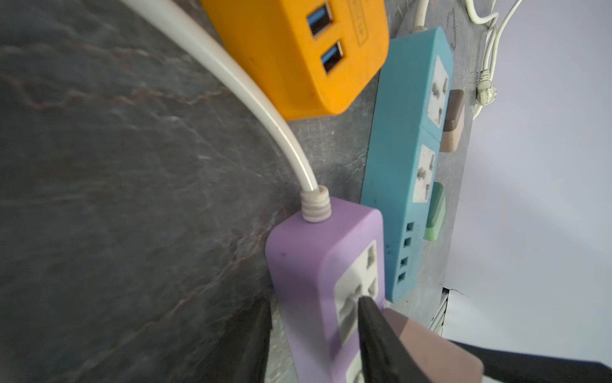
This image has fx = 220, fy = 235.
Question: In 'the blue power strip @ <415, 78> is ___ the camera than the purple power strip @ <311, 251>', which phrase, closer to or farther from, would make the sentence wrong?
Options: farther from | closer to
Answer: closer to

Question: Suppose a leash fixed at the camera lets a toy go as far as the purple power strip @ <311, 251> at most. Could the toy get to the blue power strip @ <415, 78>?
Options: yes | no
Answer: no

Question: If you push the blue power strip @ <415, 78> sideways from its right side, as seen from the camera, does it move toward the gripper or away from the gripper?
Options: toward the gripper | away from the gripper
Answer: toward the gripper

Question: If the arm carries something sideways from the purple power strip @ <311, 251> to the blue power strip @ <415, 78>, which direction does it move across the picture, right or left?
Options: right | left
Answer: right

